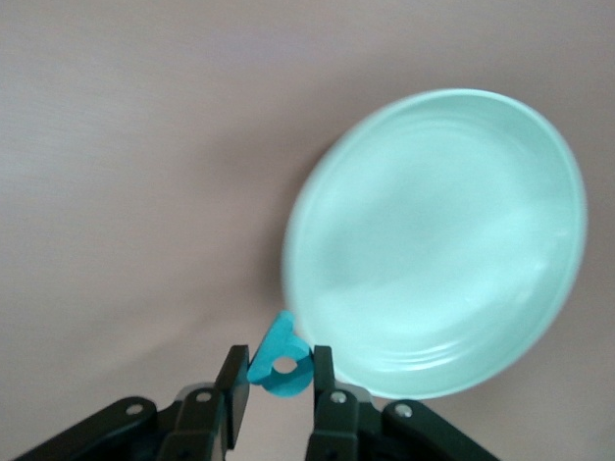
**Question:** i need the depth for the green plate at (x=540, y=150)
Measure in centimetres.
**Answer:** 23.3

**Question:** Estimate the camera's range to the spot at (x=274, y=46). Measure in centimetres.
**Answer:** 20.6

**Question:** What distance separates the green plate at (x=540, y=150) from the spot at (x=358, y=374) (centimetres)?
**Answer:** 18.2

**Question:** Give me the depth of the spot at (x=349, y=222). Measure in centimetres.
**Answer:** 23.4

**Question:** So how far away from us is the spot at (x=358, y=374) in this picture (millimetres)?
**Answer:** 247

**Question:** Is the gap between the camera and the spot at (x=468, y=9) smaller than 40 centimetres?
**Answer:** Yes.

